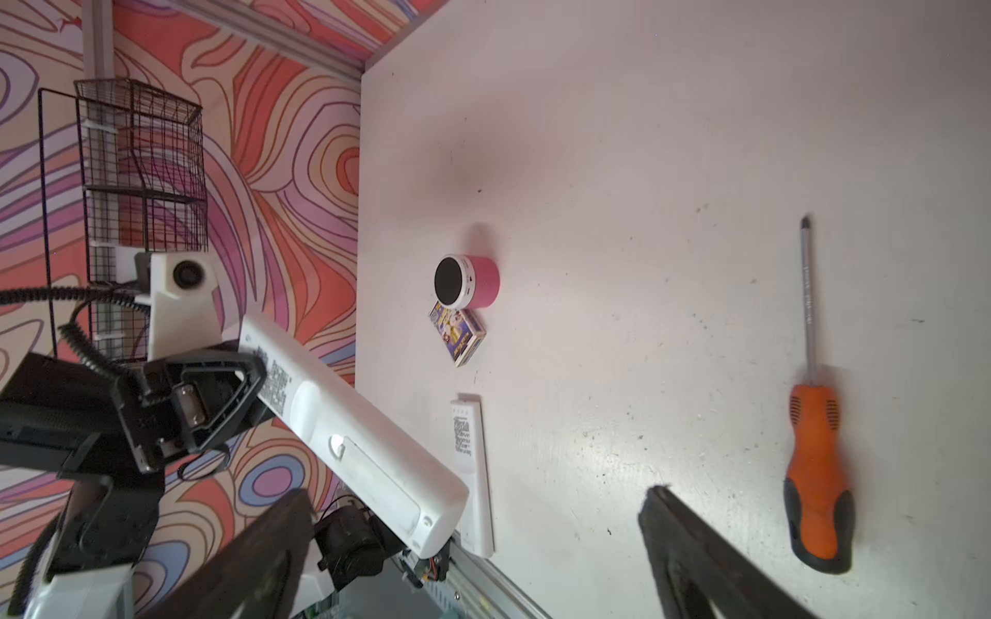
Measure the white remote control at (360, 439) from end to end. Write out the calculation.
True size ≈ 18.1 cm
Edge pixels: (242, 321), (453, 532)
Size in the image = √((453 - 242)² + (532 - 321)²) = 298 px
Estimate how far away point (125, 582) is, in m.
0.290
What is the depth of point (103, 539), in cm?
27.1
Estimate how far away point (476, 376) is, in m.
0.461
